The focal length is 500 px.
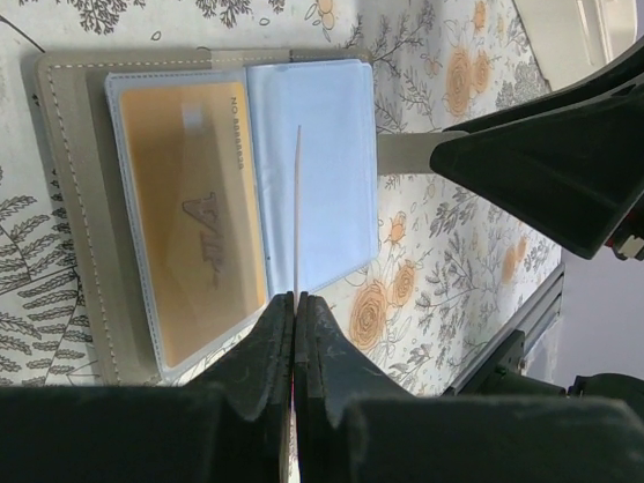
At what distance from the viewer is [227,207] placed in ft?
0.566

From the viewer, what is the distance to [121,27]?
0.144 metres

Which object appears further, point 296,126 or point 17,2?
point 296,126

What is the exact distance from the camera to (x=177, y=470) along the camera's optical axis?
29 mm

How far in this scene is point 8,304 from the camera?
128 millimetres

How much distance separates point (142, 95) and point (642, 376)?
762mm

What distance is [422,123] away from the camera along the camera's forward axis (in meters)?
0.305

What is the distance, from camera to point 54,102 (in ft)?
0.423

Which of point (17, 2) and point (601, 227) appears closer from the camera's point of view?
point (17, 2)

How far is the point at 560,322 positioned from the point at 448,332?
415 millimetres

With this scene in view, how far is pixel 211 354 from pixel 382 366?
0.477 feet

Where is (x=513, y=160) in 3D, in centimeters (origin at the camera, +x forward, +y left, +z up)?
(21.6, -8.2, 3.5)

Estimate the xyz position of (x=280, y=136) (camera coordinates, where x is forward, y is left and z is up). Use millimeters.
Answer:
(191, 16, 40)

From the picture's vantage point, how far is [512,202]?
221 mm

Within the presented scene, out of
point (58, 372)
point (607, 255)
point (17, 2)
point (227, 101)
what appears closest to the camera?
point (17, 2)

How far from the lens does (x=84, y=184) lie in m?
0.136

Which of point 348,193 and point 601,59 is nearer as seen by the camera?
point 348,193

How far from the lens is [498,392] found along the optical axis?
1.462ft

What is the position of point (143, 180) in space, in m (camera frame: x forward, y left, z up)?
(0.140, 0.051, 0.017)

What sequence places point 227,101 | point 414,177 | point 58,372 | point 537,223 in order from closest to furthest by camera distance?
point 58,372, point 227,101, point 537,223, point 414,177

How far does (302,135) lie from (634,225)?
0.141m

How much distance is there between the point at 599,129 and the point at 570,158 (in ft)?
0.048
